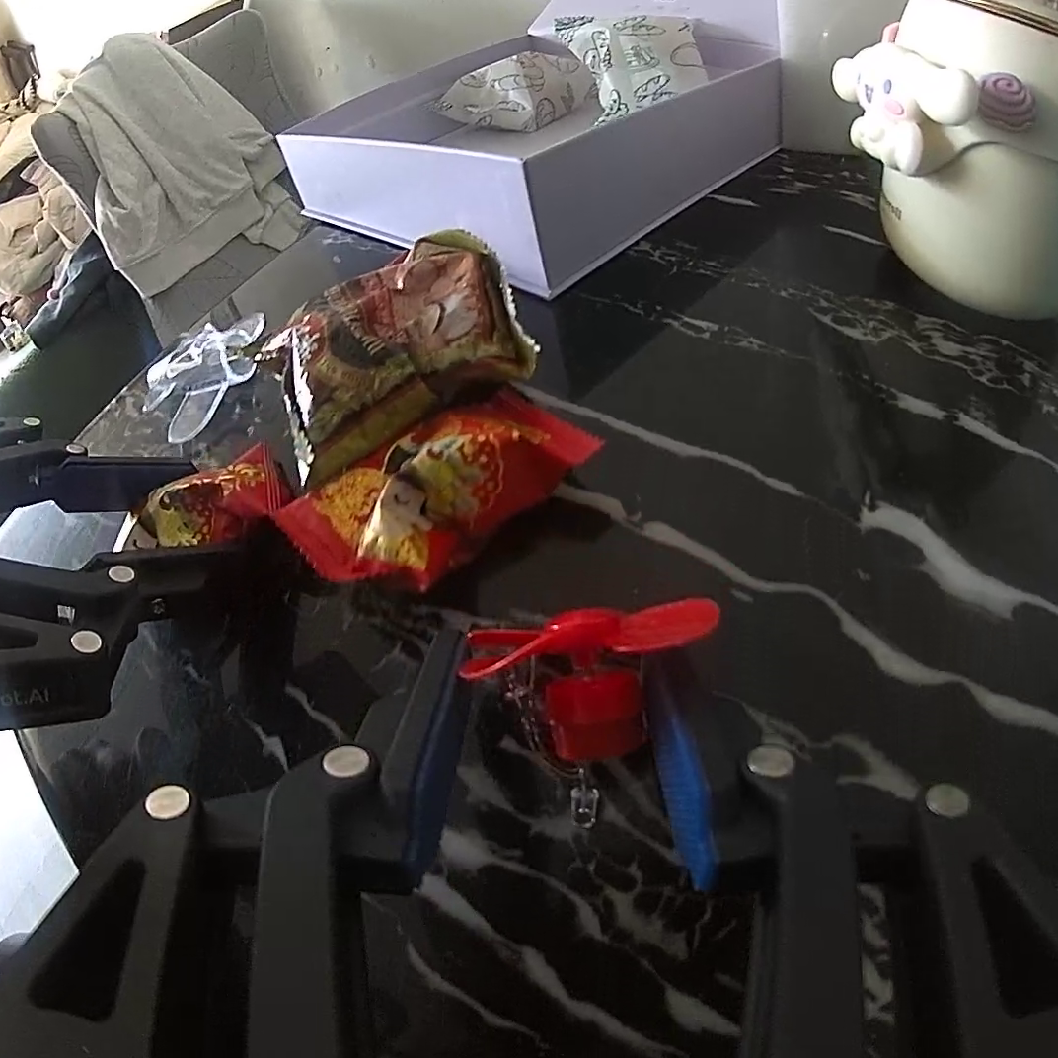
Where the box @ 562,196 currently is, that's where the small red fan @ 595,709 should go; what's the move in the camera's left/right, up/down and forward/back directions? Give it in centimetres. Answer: left: 0.5 cm, up: 14.5 cm, forward: 9.8 cm
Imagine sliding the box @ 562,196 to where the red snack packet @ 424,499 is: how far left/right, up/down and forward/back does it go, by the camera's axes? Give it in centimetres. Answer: left: 3.4 cm, down: 10.8 cm, back: 5.9 cm
